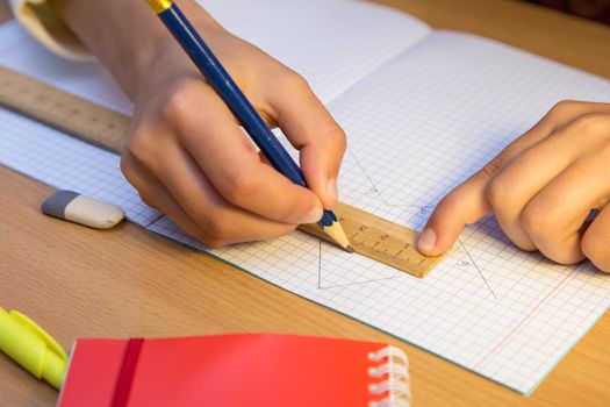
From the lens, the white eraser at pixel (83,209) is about 23.1 inches away.
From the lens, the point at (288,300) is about 21.6 inches away.
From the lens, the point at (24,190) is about 24.1 inches away.
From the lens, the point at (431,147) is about 25.0 inches away.
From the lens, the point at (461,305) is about 21.2 inches away.
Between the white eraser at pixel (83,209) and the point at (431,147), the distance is 6.2 inches.
